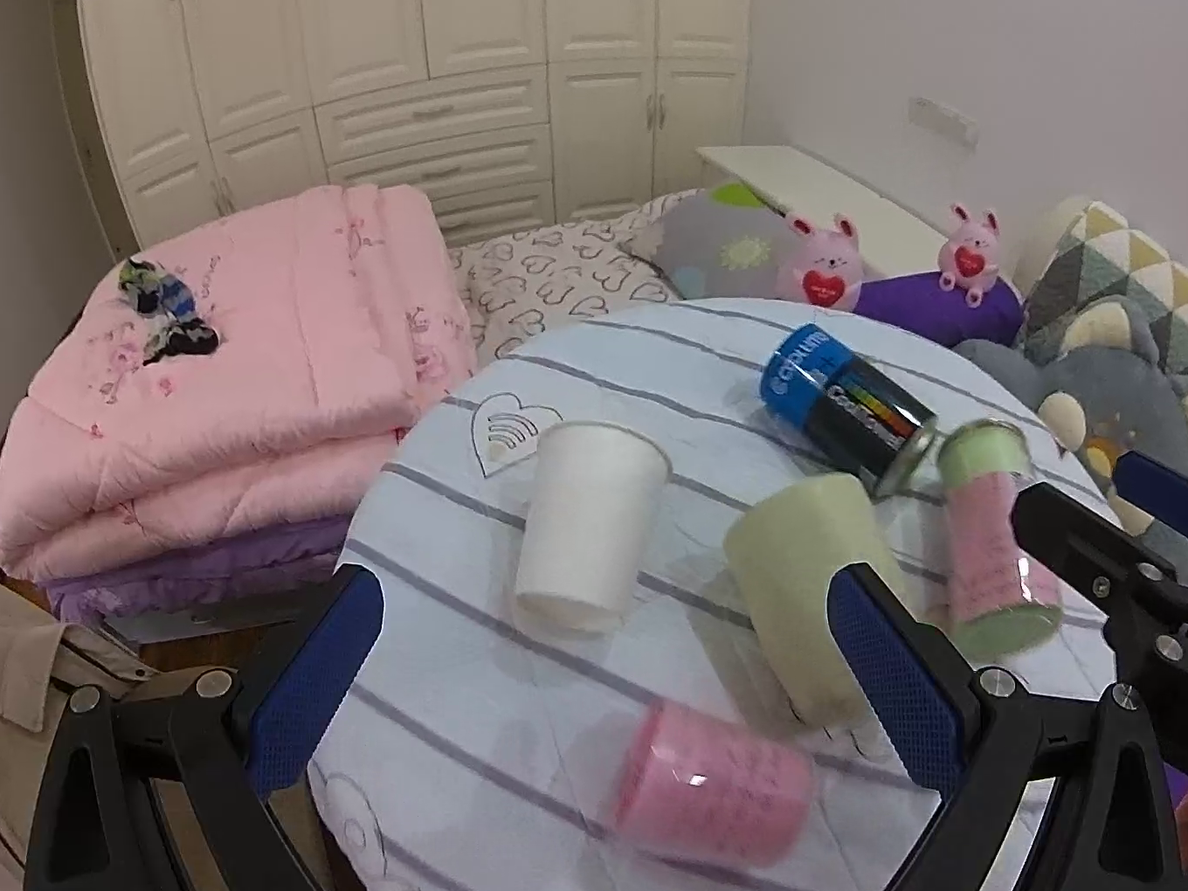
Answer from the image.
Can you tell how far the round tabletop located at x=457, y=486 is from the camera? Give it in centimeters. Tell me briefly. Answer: Depth: 32.0 cm.
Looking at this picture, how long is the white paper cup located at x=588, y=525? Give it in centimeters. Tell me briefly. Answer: Looks like 10.5 cm.
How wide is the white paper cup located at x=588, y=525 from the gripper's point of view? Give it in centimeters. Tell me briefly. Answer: Probably around 6.0 cm.
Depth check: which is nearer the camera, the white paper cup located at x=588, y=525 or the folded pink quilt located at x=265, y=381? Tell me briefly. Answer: The white paper cup, it seems.
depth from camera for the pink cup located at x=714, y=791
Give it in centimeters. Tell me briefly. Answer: Looks like 15.1 cm.
